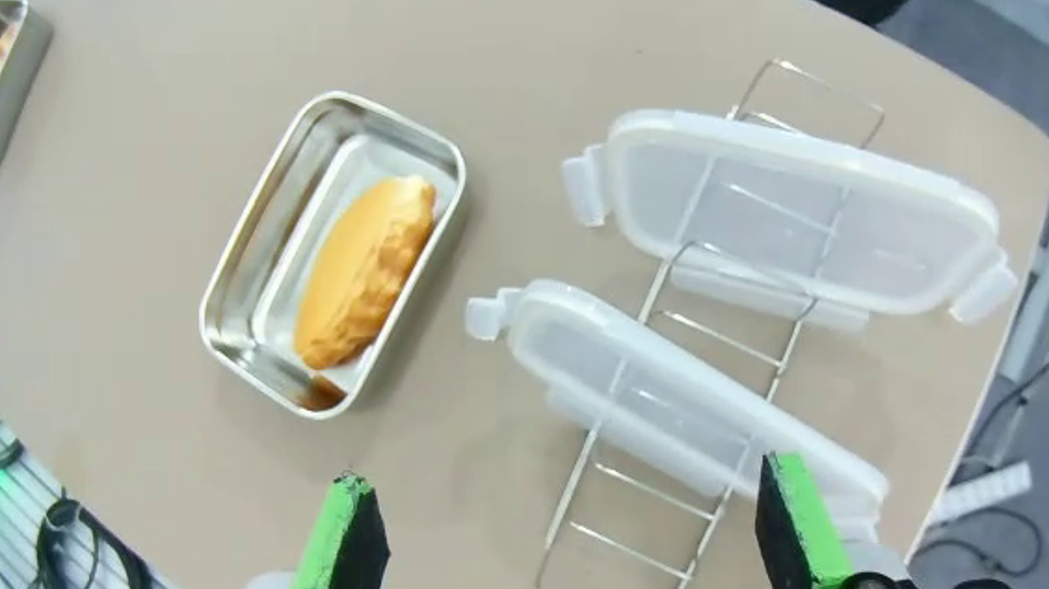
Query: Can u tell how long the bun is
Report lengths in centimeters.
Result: 14
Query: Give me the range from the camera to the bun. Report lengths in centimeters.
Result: 40
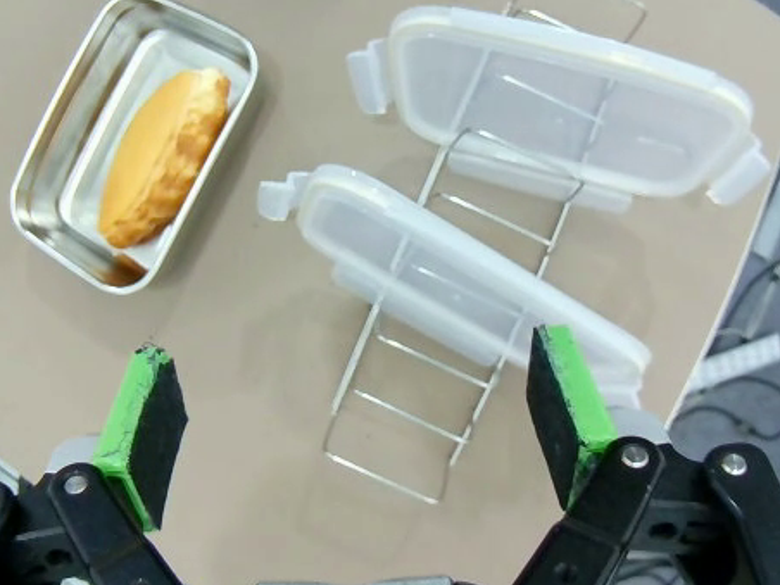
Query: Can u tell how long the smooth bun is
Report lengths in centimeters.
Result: 14
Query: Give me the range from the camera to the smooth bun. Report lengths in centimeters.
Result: 40
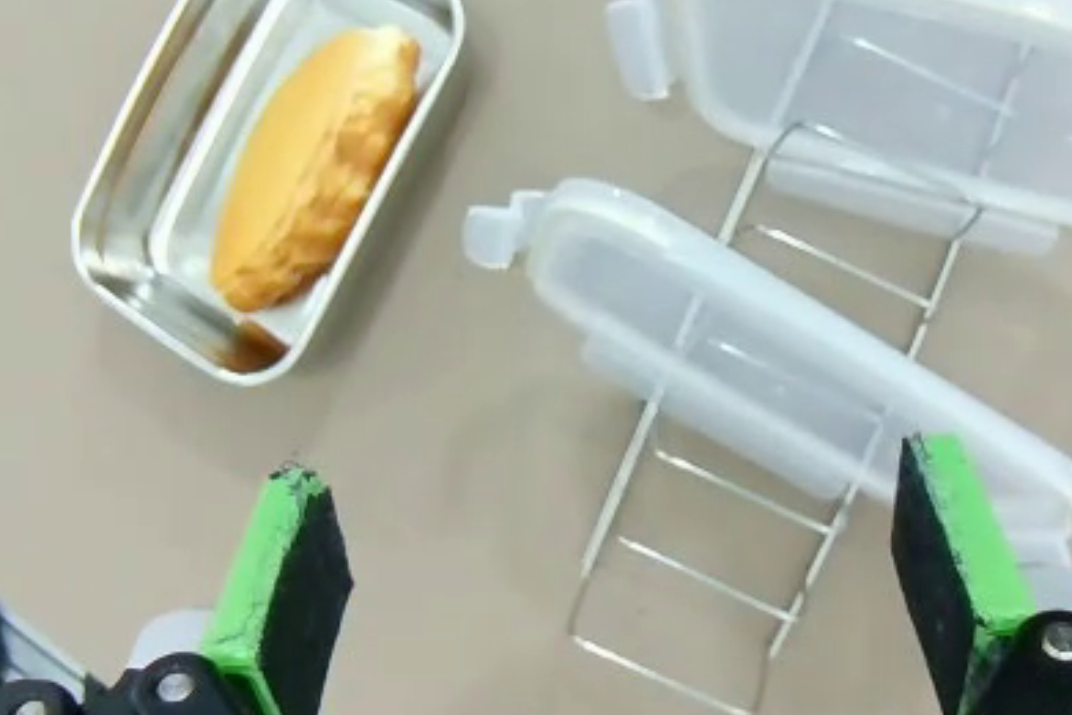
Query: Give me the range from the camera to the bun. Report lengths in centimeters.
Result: 40
